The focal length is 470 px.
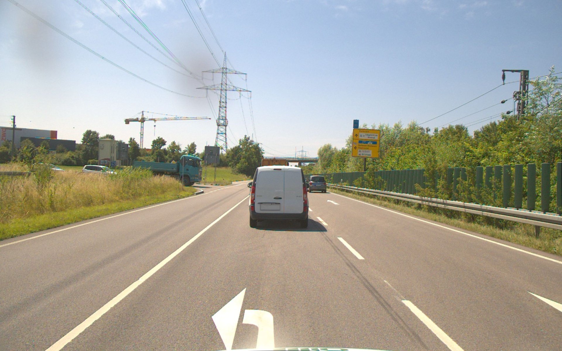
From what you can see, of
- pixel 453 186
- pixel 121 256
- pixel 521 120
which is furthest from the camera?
pixel 521 120

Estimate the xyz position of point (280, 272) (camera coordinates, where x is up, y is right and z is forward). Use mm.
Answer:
(-1525, -80, 7566)

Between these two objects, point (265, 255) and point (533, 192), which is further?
point (533, 192)

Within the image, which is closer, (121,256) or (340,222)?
(121,256)

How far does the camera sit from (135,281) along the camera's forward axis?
6806 millimetres

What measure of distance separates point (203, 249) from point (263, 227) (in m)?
4.25

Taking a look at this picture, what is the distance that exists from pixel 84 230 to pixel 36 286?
6.84m

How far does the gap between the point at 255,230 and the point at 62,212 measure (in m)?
8.78

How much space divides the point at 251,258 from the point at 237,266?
35.5 inches

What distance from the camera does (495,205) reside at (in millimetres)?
14480

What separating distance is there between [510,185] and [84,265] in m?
11.9

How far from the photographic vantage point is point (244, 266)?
7988mm

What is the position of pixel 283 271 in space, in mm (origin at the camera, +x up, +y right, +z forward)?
(-1523, -38, 7644)

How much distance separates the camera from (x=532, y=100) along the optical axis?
17.8m

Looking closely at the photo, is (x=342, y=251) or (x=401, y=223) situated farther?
(x=401, y=223)

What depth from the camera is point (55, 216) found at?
14.9 m

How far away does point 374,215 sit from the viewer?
1920 centimetres

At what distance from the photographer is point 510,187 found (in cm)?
1409

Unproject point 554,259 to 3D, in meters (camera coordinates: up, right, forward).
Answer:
(-1.60, 5.17, 9.10)

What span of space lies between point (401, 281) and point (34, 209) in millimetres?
13745

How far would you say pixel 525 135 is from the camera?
1980cm

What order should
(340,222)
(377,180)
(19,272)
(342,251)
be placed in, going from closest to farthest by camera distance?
(19,272)
(342,251)
(340,222)
(377,180)

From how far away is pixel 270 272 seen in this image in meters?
7.56
